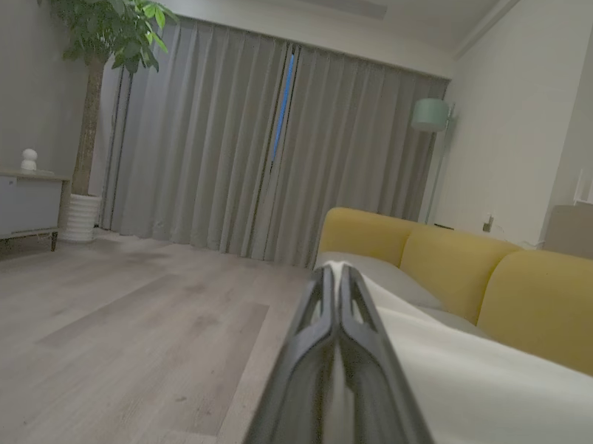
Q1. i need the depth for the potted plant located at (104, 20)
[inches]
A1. 101.3 inches

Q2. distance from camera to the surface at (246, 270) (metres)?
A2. 2.964 metres

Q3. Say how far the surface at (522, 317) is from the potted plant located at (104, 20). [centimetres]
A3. 299.3 centimetres

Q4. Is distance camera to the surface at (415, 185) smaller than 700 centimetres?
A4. yep

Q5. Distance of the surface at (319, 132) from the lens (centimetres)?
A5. 348.4 centimetres

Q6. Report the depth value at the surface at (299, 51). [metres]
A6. 3.464 metres

